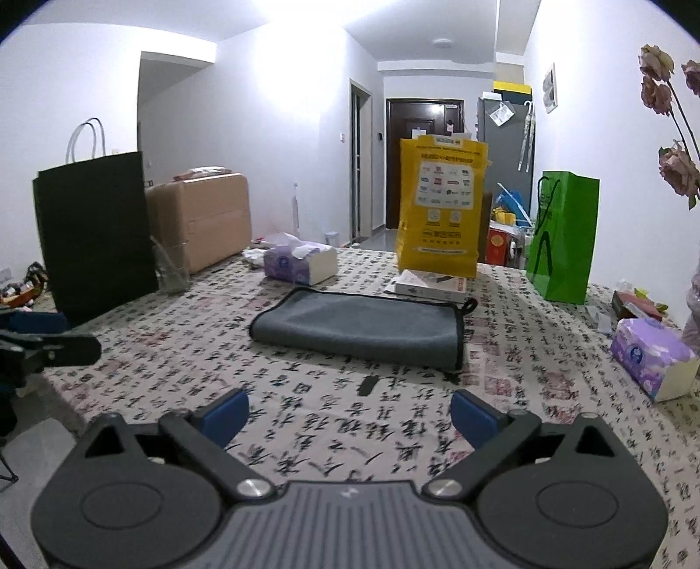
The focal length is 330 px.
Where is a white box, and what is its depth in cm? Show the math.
Pixel: (414, 283)
Endpoints: (395, 280), (466, 291)
Apparent size = sqrt((466 - 395)^2 + (291 - 280)^2) = 72 px
True size ≈ 13.4 cm
Depth = focal length * true size / apparent size = 330 * 13.4 / 72 = 61.4 cm
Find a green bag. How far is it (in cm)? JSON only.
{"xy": [560, 258], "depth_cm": 54.1}
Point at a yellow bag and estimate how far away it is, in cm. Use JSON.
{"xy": [443, 170], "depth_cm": 56.9}
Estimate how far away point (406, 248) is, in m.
0.680
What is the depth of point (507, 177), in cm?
262.6
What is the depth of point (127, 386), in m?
0.341
